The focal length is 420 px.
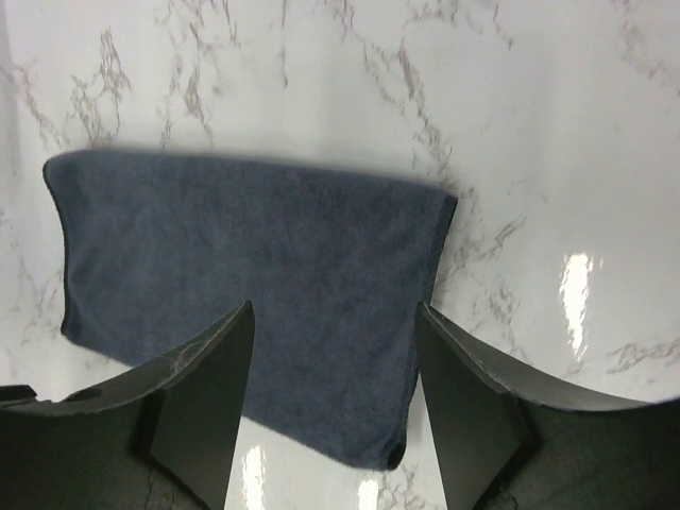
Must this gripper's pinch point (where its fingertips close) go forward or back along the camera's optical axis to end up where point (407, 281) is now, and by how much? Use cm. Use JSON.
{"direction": "forward", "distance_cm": 8.4}

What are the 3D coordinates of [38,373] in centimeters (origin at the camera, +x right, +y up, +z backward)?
(-29.7, -11.7, -40.8)

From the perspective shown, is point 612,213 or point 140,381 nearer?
point 140,381

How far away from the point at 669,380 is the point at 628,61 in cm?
15.0

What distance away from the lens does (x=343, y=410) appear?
0.830 ft

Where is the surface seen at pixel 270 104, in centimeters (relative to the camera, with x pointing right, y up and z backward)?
(-4.2, 9.5, -25.9)

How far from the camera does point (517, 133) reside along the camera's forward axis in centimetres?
20.6

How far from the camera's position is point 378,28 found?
0.226 metres

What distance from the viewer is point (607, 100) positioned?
0.189 metres

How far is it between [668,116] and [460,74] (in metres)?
0.094

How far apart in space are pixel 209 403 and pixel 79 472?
4.5 centimetres

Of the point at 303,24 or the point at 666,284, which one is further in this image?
the point at 303,24

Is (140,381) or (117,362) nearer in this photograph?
(140,381)

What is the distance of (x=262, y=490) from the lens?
1.021 ft

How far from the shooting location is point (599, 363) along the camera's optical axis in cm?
20.7

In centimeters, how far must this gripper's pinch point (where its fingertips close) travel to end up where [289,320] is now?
12.0

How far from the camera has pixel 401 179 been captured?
0.233 meters

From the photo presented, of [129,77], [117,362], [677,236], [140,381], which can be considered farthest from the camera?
[117,362]

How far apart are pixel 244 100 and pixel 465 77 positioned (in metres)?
0.137

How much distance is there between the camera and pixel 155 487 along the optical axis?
0.072 metres

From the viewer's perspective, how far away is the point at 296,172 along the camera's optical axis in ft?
0.813

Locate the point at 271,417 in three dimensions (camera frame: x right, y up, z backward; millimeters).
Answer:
(-45, -109, -279)

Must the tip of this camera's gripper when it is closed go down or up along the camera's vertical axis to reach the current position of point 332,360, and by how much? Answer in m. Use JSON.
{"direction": "down", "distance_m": 0.044}

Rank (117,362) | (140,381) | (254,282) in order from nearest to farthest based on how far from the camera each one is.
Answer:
1. (140,381)
2. (254,282)
3. (117,362)

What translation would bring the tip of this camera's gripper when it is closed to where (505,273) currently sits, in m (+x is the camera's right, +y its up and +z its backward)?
(0.090, 0.011, -0.070)

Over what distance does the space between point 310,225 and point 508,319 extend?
0.123 meters

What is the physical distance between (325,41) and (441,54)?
6.8 cm
